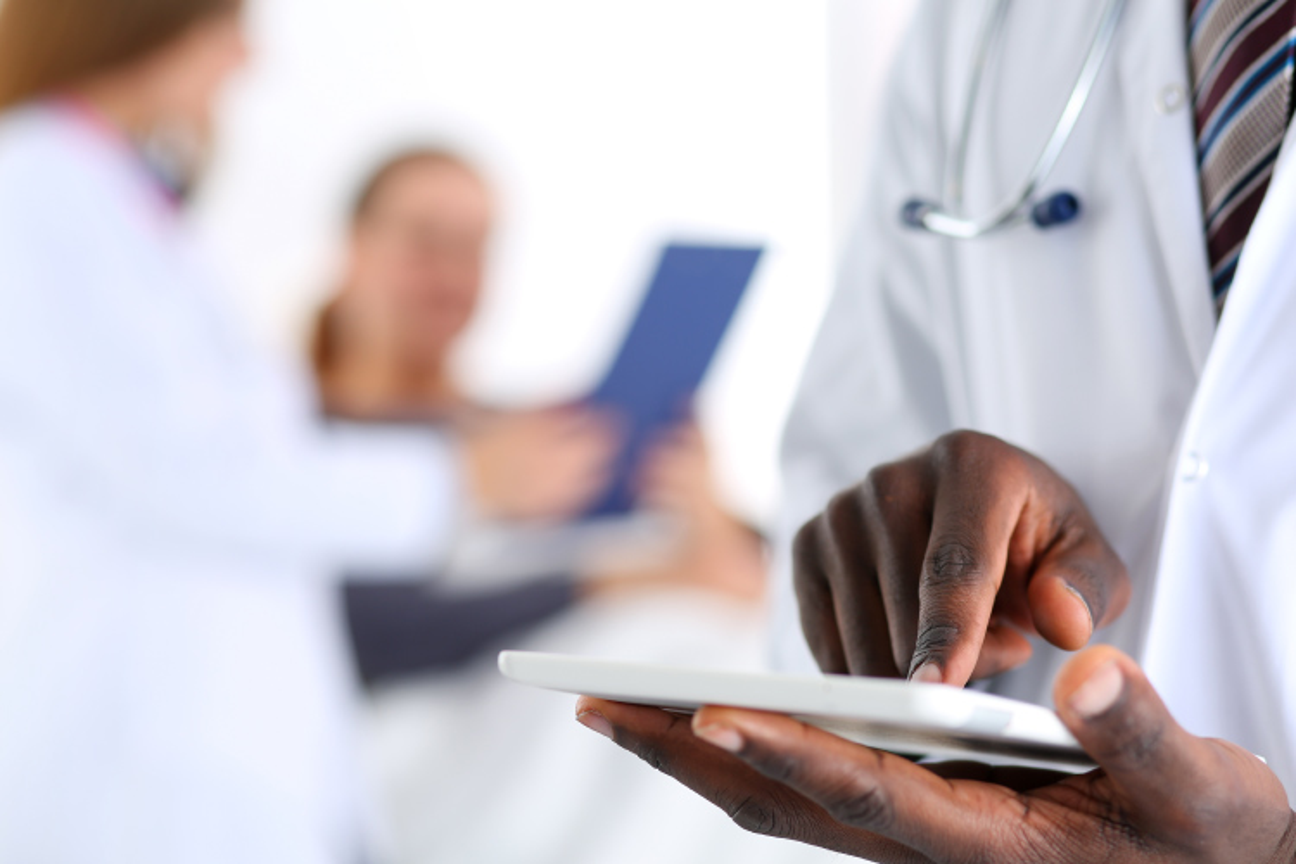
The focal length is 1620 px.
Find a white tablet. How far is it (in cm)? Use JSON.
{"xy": [826, 704], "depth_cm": 50.1}
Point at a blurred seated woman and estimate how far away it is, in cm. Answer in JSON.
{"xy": [420, 387], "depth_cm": 162.9}
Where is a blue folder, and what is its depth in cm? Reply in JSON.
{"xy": [671, 353], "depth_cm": 172.3}
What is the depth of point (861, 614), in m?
0.720
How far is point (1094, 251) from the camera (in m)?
0.877
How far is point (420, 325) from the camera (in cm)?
163.5
